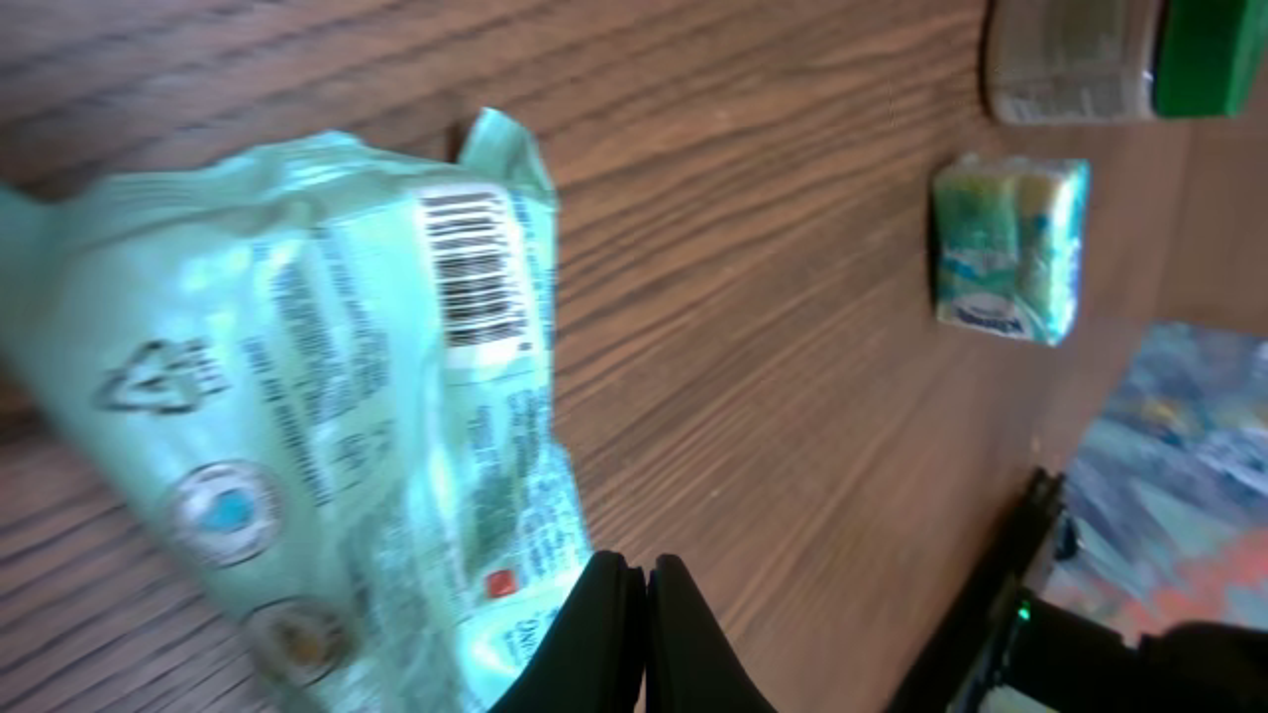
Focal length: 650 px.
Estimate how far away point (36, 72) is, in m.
0.082
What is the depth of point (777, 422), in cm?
22.5
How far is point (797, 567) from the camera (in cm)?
26.1
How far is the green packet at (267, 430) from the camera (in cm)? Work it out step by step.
True span ≈ 6.8 cm
Endpoints: (79, 448), (550, 404)
Apparent span = √((550 − 79)² + (448 − 404)²) = 473 px
Depth = focal length × true span / apparent span = 650 × 6.8 / 473 = 9.3 cm
